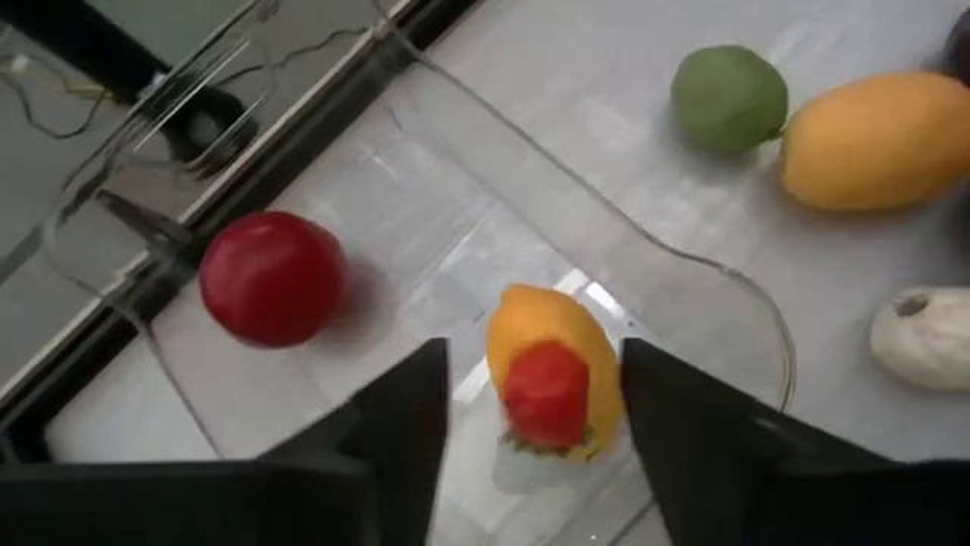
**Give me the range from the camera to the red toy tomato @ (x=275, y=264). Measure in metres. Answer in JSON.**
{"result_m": 0.225}

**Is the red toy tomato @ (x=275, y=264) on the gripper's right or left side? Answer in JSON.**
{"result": "left"}

